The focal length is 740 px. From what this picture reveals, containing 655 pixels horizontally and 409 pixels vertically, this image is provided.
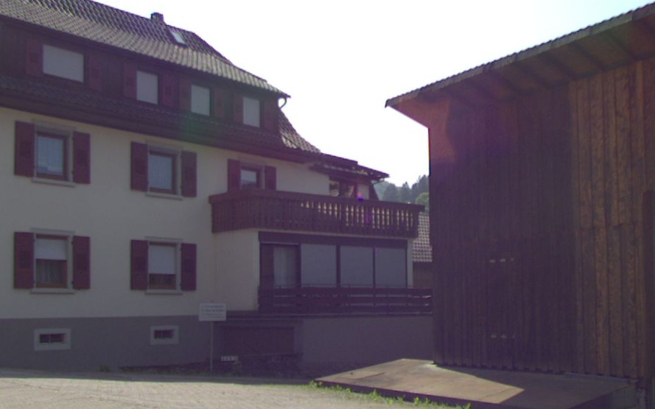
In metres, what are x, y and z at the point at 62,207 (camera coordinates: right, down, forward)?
(-7.49, 0.11, 21.51)

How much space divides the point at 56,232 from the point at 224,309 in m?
5.37

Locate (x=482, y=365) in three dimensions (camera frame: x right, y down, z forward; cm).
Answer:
(355, 356, 1628)

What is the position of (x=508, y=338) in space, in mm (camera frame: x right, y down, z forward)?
(3964, 2857, 15701)

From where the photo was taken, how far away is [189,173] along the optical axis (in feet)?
80.6

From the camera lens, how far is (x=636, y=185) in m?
13.4

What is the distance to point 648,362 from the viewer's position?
12.9 m

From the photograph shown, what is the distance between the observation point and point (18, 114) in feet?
68.9

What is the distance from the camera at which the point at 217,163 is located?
25503 mm

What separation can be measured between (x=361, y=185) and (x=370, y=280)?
222 inches

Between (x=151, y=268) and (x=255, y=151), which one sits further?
(x=255, y=151)

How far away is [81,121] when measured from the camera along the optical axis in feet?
72.8

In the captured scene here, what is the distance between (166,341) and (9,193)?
20.6 ft

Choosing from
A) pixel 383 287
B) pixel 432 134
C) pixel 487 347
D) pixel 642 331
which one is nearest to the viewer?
pixel 642 331

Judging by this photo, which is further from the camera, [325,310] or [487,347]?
[325,310]

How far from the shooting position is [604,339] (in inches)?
539

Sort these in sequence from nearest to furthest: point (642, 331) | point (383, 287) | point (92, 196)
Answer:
point (642, 331) < point (92, 196) < point (383, 287)

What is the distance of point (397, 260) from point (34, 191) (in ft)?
40.4

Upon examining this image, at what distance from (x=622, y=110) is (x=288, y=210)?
1269 centimetres

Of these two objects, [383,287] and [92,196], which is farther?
[383,287]

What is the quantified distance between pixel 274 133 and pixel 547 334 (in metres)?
15.3

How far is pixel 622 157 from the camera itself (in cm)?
1372

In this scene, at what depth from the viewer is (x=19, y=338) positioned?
20160 mm
